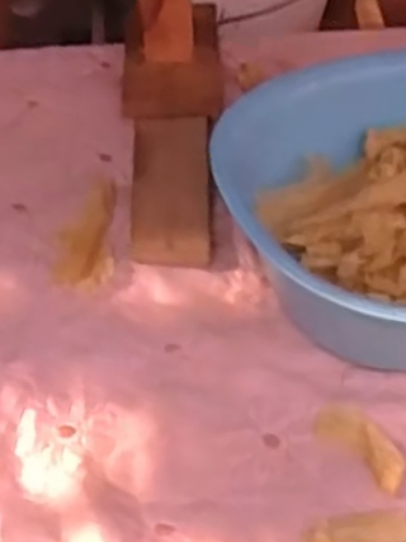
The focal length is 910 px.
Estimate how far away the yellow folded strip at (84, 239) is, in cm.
72.2
